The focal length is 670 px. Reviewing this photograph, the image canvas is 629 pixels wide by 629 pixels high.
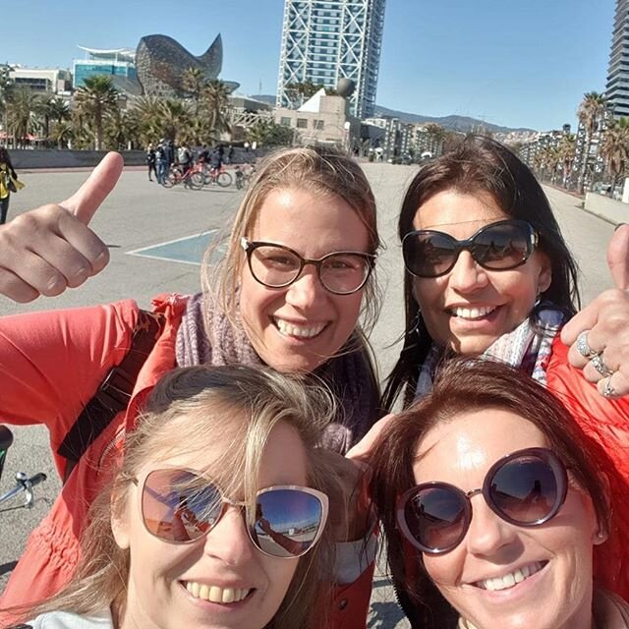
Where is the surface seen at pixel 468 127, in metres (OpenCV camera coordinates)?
(0.66, -0.80, 2.86)

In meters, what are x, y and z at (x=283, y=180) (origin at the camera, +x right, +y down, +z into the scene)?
(-0.09, -0.40, 1.99)

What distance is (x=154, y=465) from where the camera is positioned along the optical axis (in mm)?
1557

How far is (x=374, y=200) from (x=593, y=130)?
64050mm

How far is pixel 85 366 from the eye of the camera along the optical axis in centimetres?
173

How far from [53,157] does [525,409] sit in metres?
29.1

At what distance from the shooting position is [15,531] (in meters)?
3.48

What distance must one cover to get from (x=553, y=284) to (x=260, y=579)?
4.55 feet

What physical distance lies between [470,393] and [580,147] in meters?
66.8

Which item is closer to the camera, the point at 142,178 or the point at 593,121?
the point at 142,178

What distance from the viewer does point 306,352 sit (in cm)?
202

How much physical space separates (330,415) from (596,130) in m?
65.5

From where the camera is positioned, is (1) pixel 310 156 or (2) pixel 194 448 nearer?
(2) pixel 194 448

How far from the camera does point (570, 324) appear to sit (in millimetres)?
1646

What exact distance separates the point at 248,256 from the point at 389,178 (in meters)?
6.53

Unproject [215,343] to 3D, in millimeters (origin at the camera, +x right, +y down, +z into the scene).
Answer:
(-287, 84, 1942)

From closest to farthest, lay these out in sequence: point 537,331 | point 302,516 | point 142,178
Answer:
point 302,516 → point 537,331 → point 142,178

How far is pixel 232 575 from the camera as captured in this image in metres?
1.45

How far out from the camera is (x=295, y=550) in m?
1.53

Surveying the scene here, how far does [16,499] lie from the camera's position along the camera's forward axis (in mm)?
3715

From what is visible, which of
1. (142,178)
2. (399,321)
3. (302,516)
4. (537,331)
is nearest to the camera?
(302,516)

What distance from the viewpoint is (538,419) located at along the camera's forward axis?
158 centimetres
